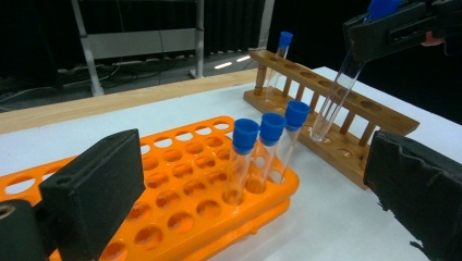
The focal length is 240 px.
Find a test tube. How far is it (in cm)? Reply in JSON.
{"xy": [245, 126], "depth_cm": 14.9}
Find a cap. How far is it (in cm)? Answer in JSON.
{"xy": [274, 121], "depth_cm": 15.6}
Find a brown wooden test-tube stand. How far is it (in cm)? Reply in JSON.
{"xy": [342, 149], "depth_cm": 30.7}
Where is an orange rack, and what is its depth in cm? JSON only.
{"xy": [182, 225], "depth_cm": 16.9}
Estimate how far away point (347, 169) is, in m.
0.28
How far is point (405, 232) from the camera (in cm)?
23.1
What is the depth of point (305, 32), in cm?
129.0
